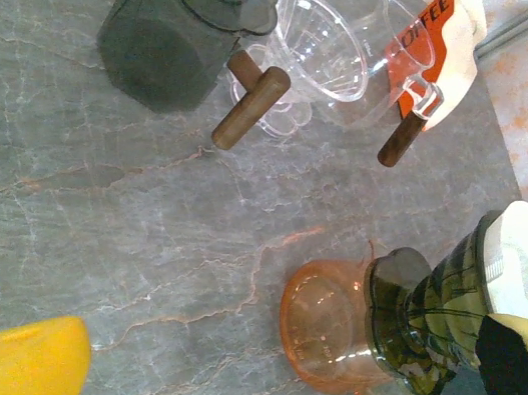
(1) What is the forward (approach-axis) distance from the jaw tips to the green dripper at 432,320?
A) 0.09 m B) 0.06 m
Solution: A
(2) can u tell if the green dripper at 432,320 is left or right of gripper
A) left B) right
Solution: B
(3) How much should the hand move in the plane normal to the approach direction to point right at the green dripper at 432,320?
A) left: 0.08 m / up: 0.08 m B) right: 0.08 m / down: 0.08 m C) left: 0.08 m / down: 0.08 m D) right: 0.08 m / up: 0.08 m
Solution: B
